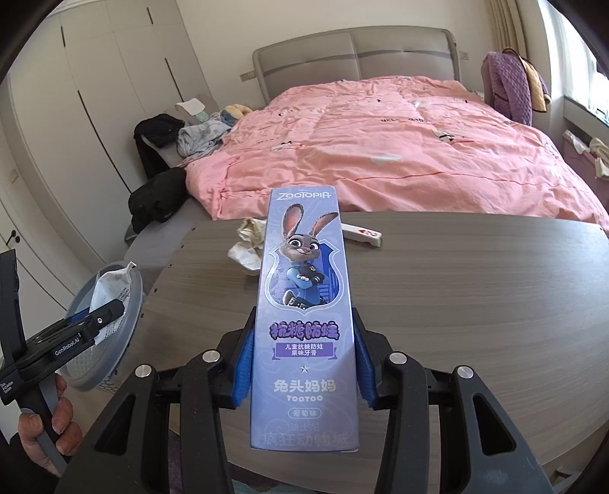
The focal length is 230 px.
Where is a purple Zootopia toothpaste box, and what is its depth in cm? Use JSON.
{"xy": [303, 376], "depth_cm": 8.4}
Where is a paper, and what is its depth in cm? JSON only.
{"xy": [193, 105], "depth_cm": 155.9}
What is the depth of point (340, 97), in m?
1.34
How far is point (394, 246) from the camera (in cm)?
25.1
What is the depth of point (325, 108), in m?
1.17
